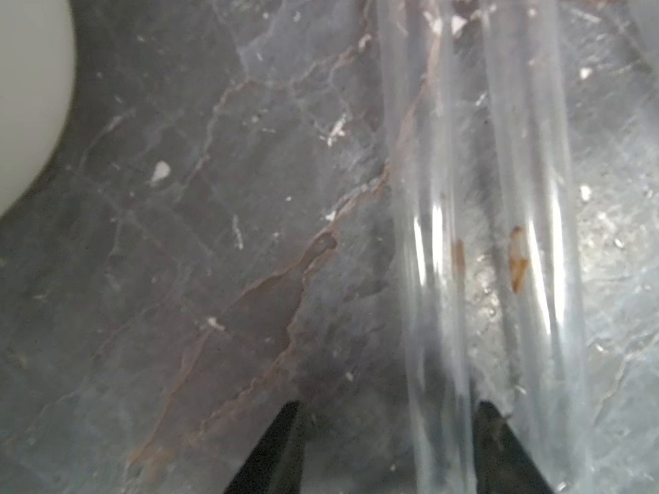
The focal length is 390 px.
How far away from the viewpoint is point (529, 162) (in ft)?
0.270

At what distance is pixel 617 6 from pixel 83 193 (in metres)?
0.123

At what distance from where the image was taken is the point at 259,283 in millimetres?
95

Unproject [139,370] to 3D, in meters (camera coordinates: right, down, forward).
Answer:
(-0.043, 0.026, 0.103)

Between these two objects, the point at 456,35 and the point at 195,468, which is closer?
the point at 456,35

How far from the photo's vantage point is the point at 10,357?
0.346 ft

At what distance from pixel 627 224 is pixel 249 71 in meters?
0.092

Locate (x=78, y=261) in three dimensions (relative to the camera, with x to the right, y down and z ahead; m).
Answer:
(-0.055, 0.002, 0.098)

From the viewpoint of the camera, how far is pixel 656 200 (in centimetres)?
8.1

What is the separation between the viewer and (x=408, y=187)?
87 millimetres

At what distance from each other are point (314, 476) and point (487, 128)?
3.53 inches

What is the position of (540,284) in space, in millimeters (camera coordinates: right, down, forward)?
(50, 8, 89)

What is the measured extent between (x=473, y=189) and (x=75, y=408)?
10.5 centimetres

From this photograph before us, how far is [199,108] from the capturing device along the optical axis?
3.43 inches

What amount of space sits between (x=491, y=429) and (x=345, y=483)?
0.042 m

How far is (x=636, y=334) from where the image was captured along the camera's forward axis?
0.089m

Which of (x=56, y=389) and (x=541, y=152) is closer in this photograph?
(x=541, y=152)

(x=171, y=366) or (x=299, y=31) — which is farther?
(x=171, y=366)

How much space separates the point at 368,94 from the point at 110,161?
0.058m

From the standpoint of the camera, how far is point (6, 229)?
9.9 cm

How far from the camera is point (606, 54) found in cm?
7.5
